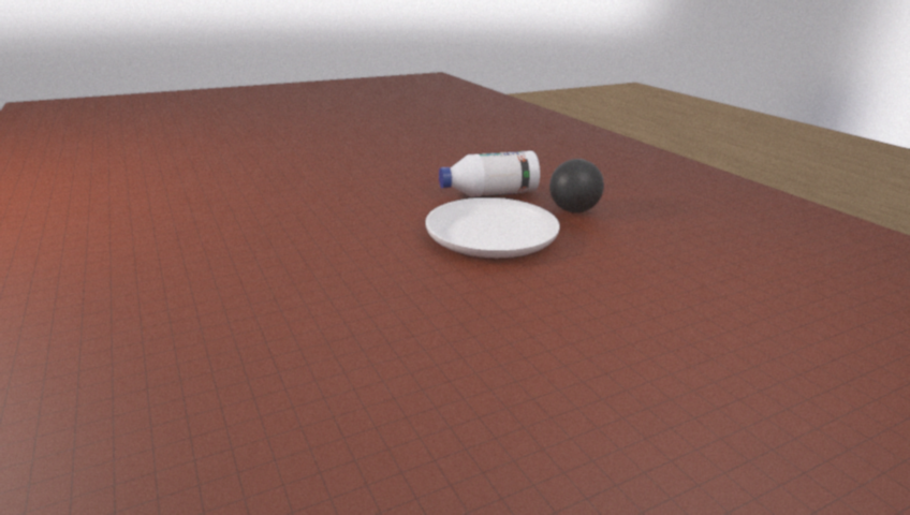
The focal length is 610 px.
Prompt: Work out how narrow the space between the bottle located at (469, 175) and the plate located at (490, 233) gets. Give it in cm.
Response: 3.4 centimeters

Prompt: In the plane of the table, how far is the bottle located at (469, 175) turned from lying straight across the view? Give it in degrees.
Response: 15 deg

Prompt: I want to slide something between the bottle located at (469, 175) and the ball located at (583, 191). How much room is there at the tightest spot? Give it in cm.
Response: 3.1 centimeters

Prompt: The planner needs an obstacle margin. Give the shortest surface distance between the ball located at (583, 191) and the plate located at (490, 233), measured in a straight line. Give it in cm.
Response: 3.1 centimeters

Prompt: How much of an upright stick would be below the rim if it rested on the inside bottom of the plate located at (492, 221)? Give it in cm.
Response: 1.7 centimeters

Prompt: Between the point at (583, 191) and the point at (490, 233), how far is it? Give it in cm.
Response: 13.9 centimeters

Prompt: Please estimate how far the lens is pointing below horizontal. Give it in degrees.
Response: 26 deg

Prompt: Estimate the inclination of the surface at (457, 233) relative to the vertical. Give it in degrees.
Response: 90 deg

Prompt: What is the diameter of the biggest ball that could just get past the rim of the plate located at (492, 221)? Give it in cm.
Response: 16.3 centimeters

